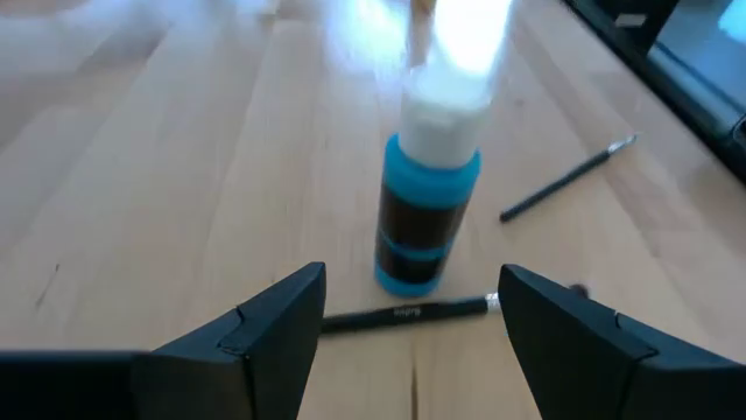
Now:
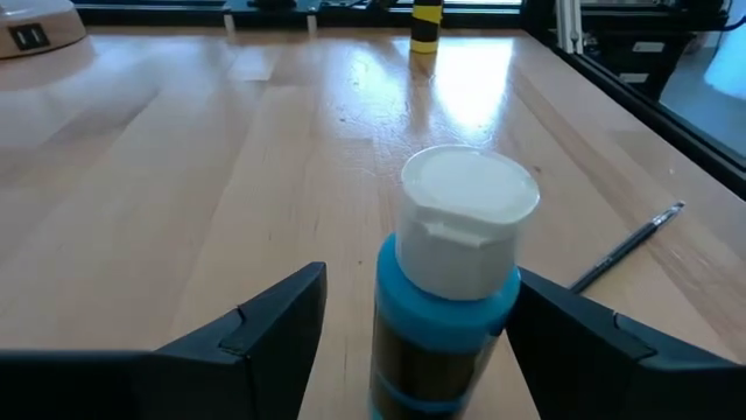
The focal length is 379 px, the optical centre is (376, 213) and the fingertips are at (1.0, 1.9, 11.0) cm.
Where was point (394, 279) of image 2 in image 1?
[393, 161]
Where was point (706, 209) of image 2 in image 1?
[659, 141]
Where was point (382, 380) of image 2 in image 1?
[385, 239]
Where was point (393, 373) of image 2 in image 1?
[392, 231]
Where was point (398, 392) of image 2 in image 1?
[396, 246]
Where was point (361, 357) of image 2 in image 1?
[365, 241]
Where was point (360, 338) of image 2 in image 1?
[362, 230]
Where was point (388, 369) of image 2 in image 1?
[389, 228]
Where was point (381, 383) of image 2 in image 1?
[384, 241]
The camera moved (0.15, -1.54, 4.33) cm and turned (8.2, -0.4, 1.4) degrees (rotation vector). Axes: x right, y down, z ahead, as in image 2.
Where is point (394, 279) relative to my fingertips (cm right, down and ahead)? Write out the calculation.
Same point in image 1: (393, 161)
Lens distortion: small
With the camera's turn undone = (393, 161) rotated by (-8.2, 0.4, -1.4) degrees = (395, 215)
Parallax in y = 215 - 279 = -64 px
Pixels from centre = 215 - 213 = 2 px
Depth = (focal length * move down - pixels from centre * move ahead) / parallax = (379 * (-1.54) - 2 * 4.33) / (-64) = (-583.66 - 8.66) / (-64) = -592.32 / (-64) = 9.3 cm
Right of the camera = (x - centre x) * depth / focal length = (394 - 376) * 9.3 / 379 = 0.4 cm
Down from the camera = (y - centre y) * depth / focal length = (279 - 213) * 9.3 / 379 = 1.6 cm
Offset = (right, down, depth) - fingertips = (0.4, 1.6, 9.3) - (1.0, 1.9, 11.0) = (-0.6, -0.3, -1.7) cm
Is that point where the fingertips would close? yes
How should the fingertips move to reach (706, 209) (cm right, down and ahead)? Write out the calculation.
Same point in image 1: (659, 141)
Lens distortion: small
With the camera's turn undone = (659, 141) rotated by (-8.2, 0.4, -1.4) degrees = (657, 189)
Parallax in x = 657 - 706 = -49 px
Pixels from centre = 657 - 376 = 281 px
Depth = (focal length * move right - pixels from centre * move ahead) / parallax = (379 * 0.15 - 281 * 4.33) / (-49) = (56.85 - 1216.73) / (-49) = -1159.88 / (-49) = 23.7 cm
Right of the camera: about 21.0 cm
Down from the camera: about -0.3 cm
Offset = (right, down, depth) - fingertips = (21.0, -0.3, 23.7) - (1.0, 1.9, 11.0) = (20.0, -2.2, 12.7) cm
Is that point where the fingertips would close? no
